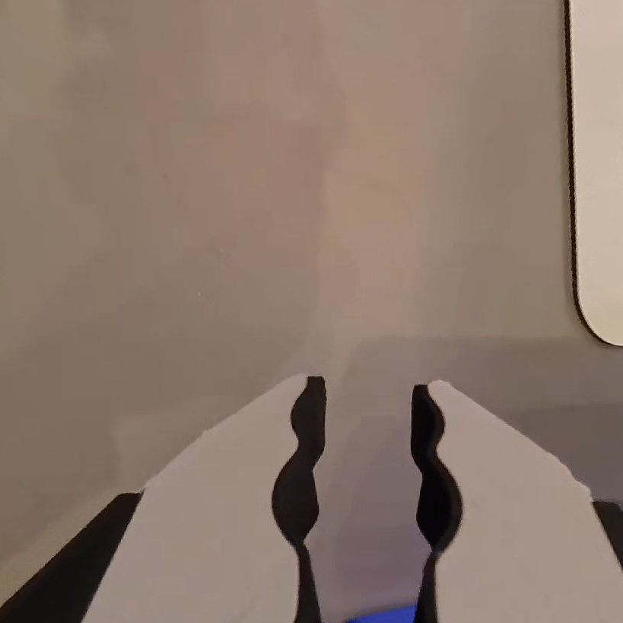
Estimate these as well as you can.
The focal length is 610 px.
> 0.6 m: is the grey table at [31, 26] farther than that from the camera?
No.
> Depth reading at the spot at [481, 129]?
0.328 m.
> What's the 3D distance the grey table at [31, 26] to the spot at [481, 129]?
0.199 m.
